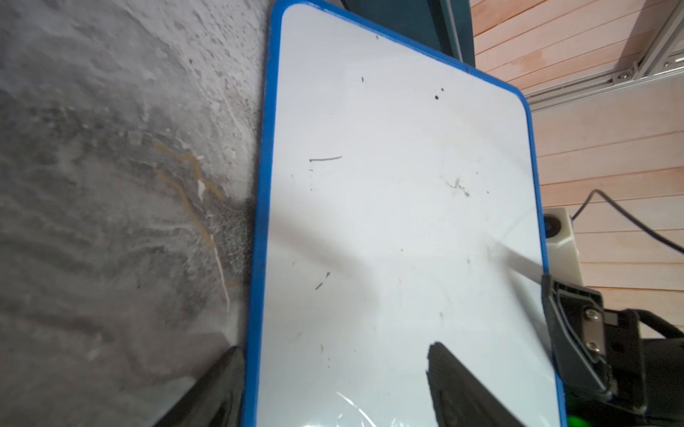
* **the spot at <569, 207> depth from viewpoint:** 0.602 m.
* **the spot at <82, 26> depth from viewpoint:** 0.068 m.
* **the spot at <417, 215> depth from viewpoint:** 0.150 m.
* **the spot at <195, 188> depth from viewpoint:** 0.089 m.
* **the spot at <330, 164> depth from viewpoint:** 0.127 m.
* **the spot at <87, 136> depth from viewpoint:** 0.067 m.
